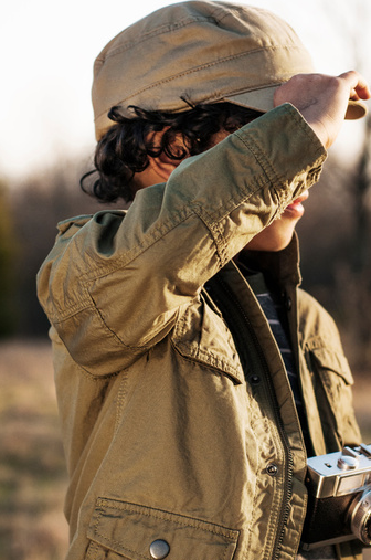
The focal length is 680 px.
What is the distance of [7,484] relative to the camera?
5.29 meters

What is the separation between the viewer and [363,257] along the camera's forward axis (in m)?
10.9

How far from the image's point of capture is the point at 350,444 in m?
1.63

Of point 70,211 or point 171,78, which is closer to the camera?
point 171,78

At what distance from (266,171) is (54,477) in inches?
191

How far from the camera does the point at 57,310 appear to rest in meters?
1.21

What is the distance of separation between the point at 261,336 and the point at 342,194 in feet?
33.7

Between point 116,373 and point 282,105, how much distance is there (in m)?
0.58

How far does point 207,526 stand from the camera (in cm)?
118

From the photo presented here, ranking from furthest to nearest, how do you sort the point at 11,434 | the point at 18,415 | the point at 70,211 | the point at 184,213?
1. the point at 70,211
2. the point at 18,415
3. the point at 11,434
4. the point at 184,213

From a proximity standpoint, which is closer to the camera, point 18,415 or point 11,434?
point 11,434

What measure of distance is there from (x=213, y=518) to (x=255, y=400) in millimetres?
253

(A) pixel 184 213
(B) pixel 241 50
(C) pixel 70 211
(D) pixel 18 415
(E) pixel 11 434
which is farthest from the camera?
(C) pixel 70 211

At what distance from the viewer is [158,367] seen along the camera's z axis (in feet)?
4.13

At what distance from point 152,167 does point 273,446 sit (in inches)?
26.3

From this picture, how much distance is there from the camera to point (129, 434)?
123 centimetres

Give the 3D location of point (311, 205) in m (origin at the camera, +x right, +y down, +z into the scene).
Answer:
(2.91, -1.70, 15.64)

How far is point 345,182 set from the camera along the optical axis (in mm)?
10580

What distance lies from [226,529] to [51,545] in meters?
3.17

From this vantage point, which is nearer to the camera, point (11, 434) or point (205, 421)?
point (205, 421)

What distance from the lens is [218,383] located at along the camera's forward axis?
49.2 inches

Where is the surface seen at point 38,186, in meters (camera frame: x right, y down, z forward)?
(-5.83, -3.70, 26.96)

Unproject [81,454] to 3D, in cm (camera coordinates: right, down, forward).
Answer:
(-22, 37, 141)
